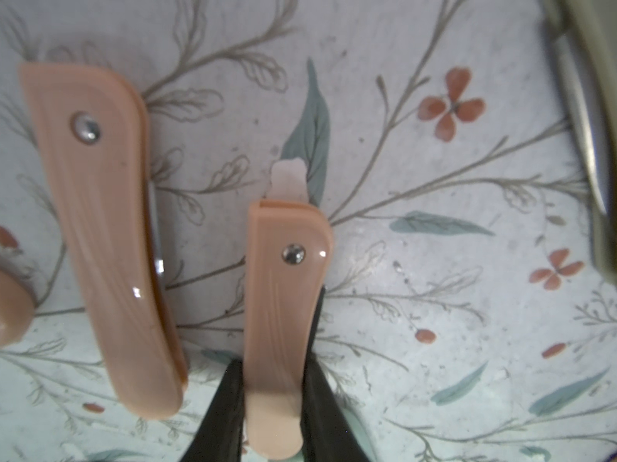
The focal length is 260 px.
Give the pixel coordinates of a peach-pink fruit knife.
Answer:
(284,312)

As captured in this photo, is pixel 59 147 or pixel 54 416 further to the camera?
pixel 54 416

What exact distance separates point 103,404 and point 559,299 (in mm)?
165

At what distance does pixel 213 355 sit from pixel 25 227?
64mm

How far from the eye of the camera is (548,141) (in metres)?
0.069

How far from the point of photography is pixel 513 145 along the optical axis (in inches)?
2.68

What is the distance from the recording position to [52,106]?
1.98 inches

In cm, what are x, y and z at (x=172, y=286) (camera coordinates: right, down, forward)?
(-4.1, 1.5, 7.3)

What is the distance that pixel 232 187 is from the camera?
6.3cm

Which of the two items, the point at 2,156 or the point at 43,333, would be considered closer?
the point at 2,156

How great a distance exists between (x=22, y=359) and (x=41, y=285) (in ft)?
0.121

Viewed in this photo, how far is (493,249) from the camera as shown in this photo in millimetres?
81

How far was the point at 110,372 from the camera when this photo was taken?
81 millimetres

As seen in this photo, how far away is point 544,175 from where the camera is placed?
7.2 centimetres

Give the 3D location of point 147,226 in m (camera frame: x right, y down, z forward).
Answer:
(-0.043, -0.001, 0.064)

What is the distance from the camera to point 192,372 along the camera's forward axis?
0.088m

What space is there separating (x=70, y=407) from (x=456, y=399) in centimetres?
15.4
